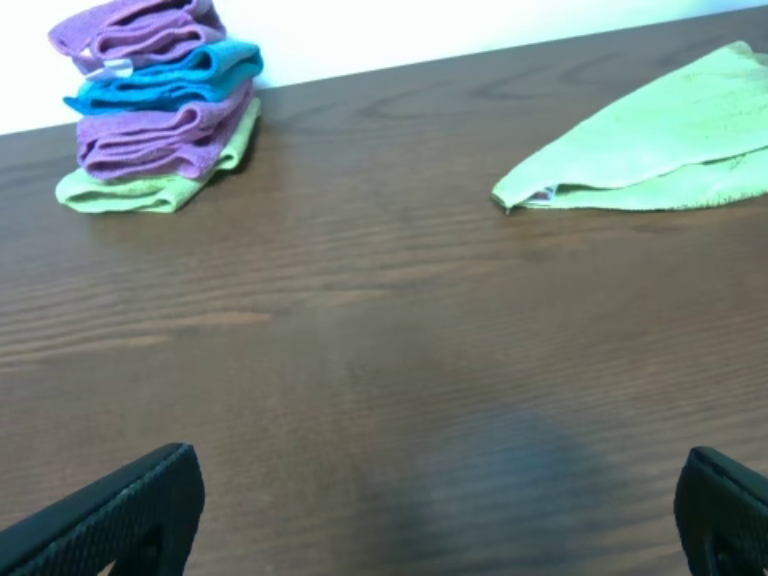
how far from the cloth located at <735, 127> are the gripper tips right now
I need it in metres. 0.41 m.
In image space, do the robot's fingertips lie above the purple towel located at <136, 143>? No.
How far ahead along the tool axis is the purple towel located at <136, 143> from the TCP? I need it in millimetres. 336 mm.
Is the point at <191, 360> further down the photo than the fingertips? No.
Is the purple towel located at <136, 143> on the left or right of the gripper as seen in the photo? Left.
